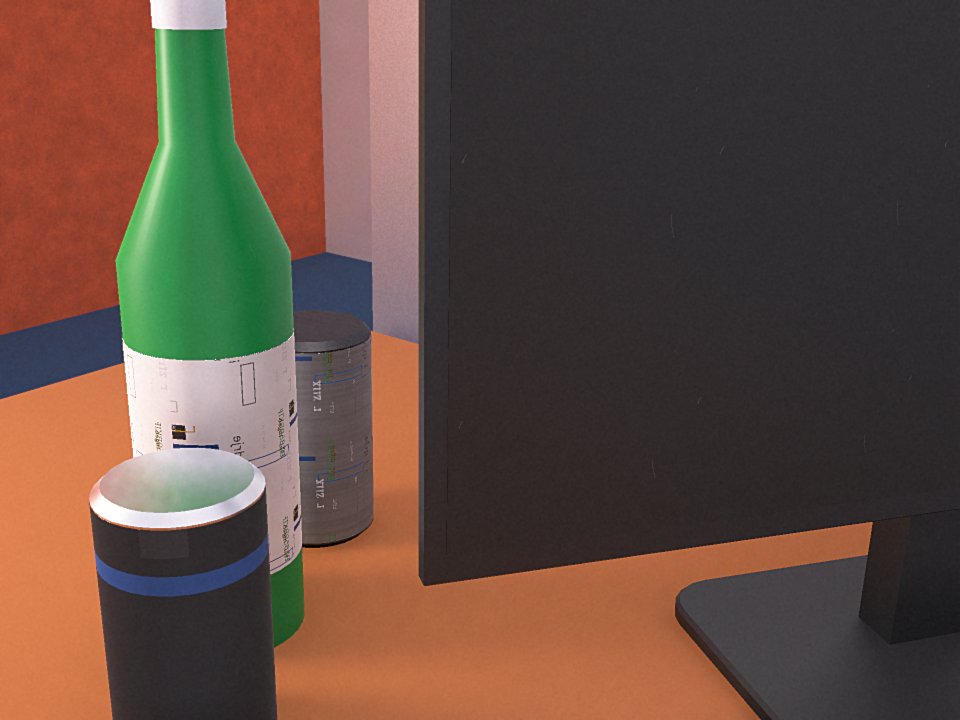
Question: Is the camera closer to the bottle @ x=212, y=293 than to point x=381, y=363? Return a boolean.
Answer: True

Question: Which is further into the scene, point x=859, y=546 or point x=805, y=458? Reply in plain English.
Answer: Point x=859, y=546 is deeper.

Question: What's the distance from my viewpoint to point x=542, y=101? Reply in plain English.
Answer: Close to 38.4cm.

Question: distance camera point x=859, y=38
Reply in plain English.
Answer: Around 41.3cm.

